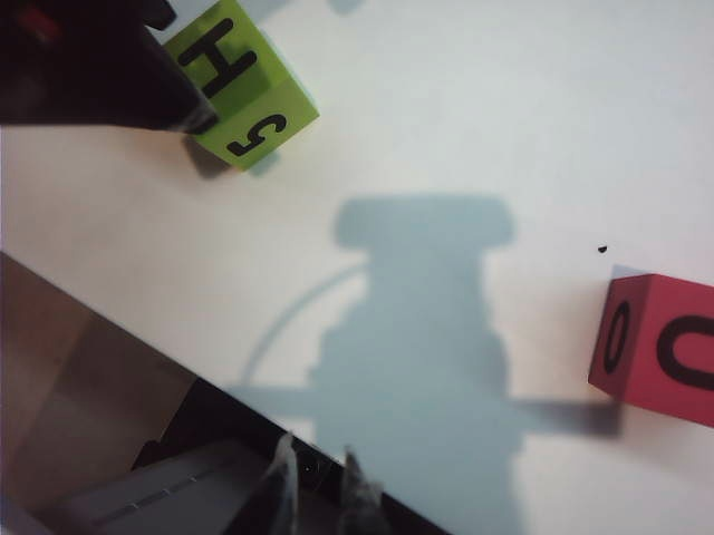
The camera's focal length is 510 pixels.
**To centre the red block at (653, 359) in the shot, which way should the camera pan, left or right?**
Right

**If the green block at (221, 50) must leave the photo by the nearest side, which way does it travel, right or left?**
Left

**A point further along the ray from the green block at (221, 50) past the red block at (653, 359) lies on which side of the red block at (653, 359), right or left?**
Right

